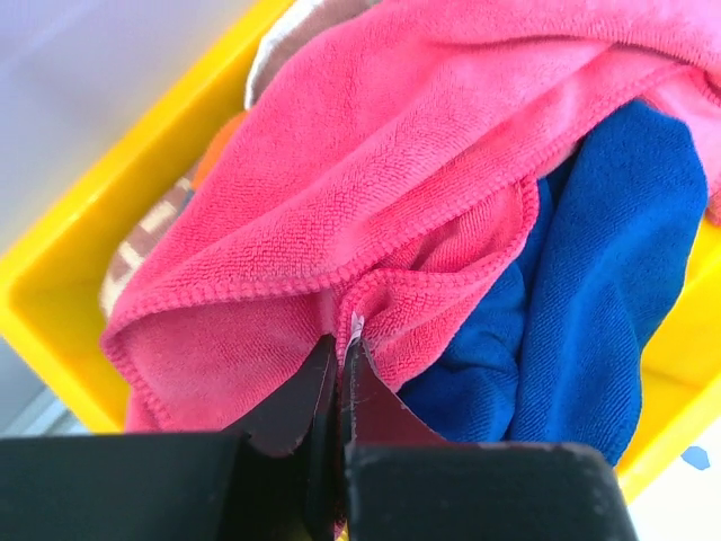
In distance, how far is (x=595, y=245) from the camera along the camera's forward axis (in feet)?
0.557

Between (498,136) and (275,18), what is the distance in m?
0.105

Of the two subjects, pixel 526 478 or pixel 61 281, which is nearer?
pixel 526 478

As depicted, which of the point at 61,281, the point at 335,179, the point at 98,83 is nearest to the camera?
the point at 335,179

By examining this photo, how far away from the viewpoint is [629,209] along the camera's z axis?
167mm

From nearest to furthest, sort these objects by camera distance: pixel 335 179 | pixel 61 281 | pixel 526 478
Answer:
pixel 526 478, pixel 335 179, pixel 61 281

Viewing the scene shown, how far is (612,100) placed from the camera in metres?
0.166

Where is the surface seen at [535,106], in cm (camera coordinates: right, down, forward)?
(6.2, -6.2, 16.2)

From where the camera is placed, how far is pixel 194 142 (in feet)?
0.640

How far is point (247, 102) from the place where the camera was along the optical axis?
183 millimetres

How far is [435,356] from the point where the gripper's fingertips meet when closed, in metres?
0.031

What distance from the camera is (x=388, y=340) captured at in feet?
0.455

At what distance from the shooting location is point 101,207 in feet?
0.600

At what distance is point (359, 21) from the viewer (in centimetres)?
15.5

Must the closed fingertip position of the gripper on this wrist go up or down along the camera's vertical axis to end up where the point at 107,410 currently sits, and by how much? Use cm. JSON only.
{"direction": "down", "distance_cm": 3.1}

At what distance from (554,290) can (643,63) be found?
93mm

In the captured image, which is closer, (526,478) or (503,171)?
(526,478)

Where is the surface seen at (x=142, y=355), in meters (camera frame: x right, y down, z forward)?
(-0.073, 0.026, 0.142)

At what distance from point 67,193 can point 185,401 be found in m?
0.104

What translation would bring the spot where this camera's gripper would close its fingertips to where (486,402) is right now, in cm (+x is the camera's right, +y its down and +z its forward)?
(5.3, 2.4, 1.6)

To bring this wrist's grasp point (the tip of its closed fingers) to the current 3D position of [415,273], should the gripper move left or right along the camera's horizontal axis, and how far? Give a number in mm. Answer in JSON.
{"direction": "right", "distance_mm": 24}

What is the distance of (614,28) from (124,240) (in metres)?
0.219

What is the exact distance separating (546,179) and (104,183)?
183mm

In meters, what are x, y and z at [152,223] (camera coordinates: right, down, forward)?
(-0.097, -0.023, 0.196)

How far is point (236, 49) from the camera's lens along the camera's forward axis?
0.182 m

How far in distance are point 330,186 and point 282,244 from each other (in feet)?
0.075

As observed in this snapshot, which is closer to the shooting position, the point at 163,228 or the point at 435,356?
the point at 435,356
